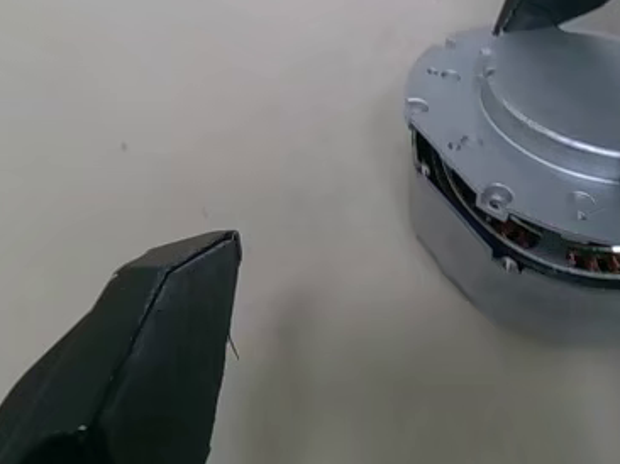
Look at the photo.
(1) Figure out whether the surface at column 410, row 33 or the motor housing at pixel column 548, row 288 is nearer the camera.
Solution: the motor housing at pixel column 548, row 288
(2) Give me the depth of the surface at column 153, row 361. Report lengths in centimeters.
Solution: around 7.4 cm
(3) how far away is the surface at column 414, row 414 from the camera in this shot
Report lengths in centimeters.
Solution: around 13.9 cm
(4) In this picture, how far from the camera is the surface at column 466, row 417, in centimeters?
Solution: around 13.9 cm
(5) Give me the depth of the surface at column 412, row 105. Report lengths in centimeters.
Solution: around 15.1 cm
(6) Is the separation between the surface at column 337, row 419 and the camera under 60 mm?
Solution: no
